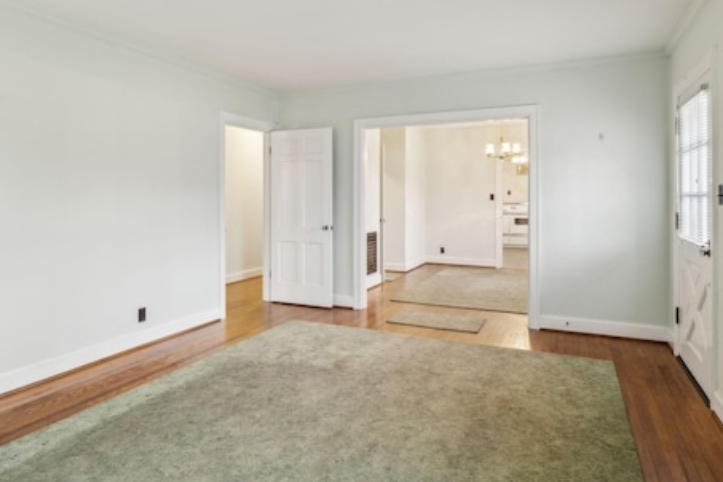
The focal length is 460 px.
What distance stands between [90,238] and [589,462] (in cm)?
365

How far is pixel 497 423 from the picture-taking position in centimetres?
270

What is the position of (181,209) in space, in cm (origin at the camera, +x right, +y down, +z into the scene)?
(-174, -31, 444)

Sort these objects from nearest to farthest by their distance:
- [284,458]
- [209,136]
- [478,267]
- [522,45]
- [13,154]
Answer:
[284,458], [13,154], [522,45], [209,136], [478,267]

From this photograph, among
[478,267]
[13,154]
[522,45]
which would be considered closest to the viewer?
[13,154]

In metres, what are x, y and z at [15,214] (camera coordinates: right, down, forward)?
(-2.34, -0.19, 3.13)

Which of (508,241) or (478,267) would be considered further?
(508,241)

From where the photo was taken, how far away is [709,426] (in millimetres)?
2649

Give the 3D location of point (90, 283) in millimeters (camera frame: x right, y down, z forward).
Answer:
(-2120, 318, 3656)

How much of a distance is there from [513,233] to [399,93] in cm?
663

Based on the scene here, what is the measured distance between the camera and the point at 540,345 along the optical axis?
4108mm

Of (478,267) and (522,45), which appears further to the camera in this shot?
(478,267)

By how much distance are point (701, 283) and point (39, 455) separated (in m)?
4.01

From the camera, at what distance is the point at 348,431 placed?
103 inches

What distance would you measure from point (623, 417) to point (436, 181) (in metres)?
6.33

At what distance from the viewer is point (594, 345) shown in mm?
4096

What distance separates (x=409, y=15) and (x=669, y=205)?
9.29 ft

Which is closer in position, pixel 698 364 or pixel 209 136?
pixel 698 364

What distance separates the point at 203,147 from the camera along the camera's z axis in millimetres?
4604

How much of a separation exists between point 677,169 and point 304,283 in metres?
3.91

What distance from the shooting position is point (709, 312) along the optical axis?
291cm

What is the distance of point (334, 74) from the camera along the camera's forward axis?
4.73 meters

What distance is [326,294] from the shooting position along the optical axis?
5.46 m
